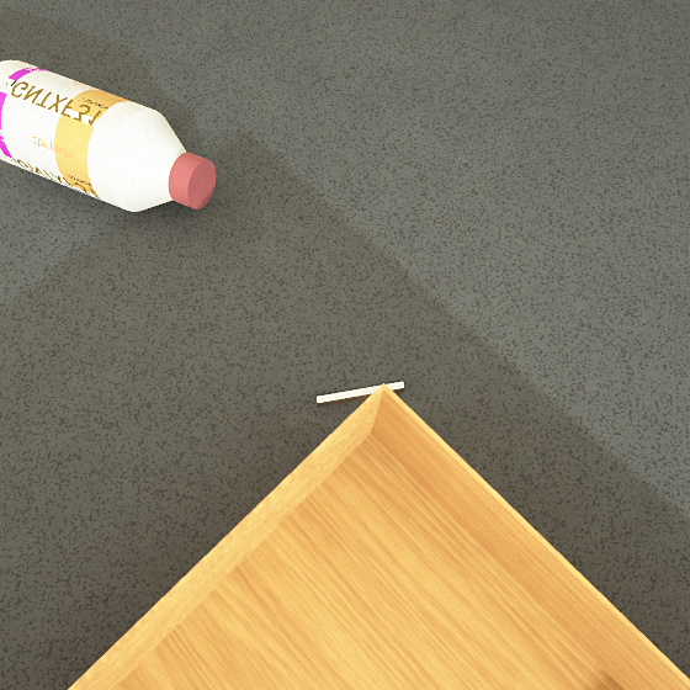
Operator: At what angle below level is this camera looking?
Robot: Approximately 71 deg
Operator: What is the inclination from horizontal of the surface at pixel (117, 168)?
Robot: Approximately 54 deg
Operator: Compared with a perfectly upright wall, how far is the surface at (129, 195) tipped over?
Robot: Approximately 6 deg
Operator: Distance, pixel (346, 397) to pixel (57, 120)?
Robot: Approximately 0.22 m
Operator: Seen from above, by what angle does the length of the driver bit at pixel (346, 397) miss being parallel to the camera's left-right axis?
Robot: Approximately 10 deg
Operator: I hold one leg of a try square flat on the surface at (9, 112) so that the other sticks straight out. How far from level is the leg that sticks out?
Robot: Approximately 59 deg
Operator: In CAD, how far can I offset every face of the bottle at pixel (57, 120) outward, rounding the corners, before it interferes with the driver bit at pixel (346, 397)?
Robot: Approximately 0.13 m
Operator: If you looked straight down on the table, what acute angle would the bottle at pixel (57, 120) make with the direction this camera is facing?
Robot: Approximately 65 deg
